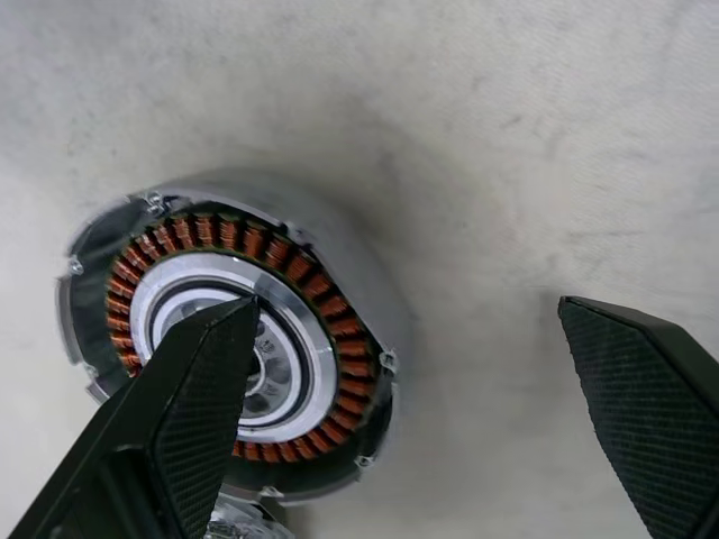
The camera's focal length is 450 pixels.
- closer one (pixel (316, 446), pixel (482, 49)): pixel (482, 49)
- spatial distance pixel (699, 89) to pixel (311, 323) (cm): 9.1
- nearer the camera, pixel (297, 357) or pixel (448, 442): pixel (297, 357)
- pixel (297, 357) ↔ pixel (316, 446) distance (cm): 2.9
